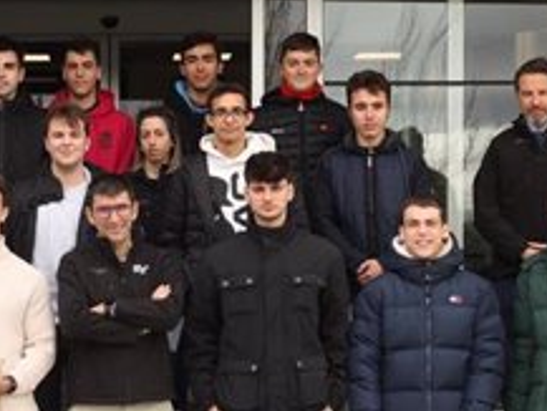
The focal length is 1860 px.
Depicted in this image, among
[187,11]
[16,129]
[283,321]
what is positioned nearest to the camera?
[283,321]

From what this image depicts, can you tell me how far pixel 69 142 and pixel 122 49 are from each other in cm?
416

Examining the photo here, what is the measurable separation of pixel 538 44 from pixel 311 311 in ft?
11.3

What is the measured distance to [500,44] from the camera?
10079 mm

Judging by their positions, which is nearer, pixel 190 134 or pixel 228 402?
pixel 228 402

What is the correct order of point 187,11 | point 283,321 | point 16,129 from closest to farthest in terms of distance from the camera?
point 283,321, point 16,129, point 187,11

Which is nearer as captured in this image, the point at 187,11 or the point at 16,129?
the point at 16,129

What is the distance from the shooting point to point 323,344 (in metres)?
7.22

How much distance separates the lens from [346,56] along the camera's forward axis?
1004 cm

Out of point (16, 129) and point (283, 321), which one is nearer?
point (283, 321)

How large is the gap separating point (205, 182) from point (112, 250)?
0.70m

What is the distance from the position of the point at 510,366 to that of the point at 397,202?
914 millimetres

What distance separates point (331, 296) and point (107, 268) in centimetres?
86

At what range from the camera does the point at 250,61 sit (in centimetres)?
1071

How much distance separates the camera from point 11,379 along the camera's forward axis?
279 inches

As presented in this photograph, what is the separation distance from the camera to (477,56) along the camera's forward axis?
10.1 metres

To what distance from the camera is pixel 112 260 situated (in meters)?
7.13

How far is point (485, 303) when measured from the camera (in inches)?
283

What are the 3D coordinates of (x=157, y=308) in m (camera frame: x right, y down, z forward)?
(-0.44, 0.39, 7.02)

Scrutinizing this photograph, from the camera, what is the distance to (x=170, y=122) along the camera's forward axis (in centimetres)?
787

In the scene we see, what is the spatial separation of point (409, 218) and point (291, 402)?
82 cm

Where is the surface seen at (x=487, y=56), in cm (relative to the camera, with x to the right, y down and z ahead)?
(113, -80, 1007)

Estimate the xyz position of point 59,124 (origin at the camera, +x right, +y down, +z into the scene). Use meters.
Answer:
(-0.87, -0.33, 7.53)
